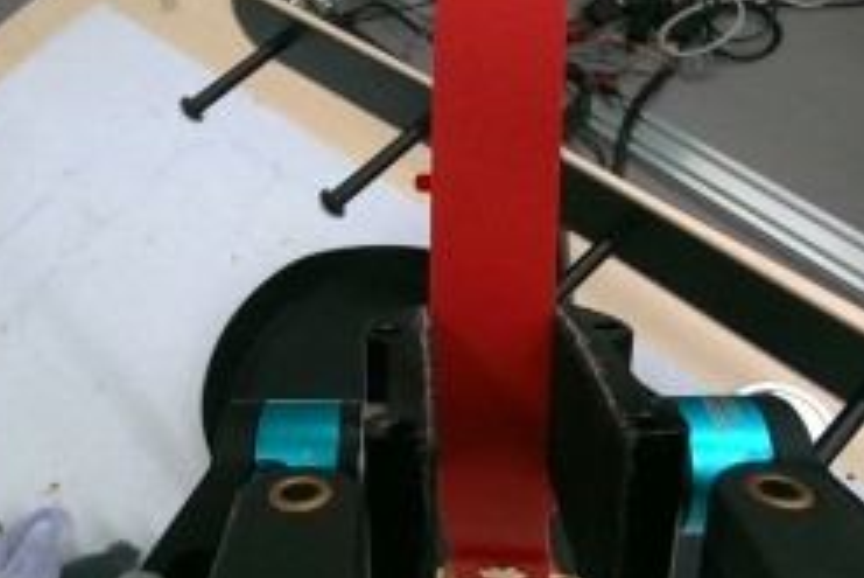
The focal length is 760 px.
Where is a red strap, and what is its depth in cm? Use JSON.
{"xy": [501, 1], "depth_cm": 8.9}
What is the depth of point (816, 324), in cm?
15.9
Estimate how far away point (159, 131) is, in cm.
50.0
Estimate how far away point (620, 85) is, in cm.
129.2
